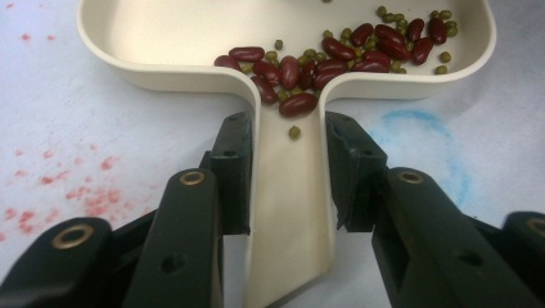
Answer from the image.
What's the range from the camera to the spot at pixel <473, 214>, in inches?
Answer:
4.4 inches
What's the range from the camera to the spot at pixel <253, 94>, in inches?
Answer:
4.0 inches
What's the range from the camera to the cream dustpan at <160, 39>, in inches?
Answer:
5.2 inches
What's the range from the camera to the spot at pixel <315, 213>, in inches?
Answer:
4.0 inches
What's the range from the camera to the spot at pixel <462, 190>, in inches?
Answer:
4.5 inches
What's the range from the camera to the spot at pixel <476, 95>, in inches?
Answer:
5.1 inches
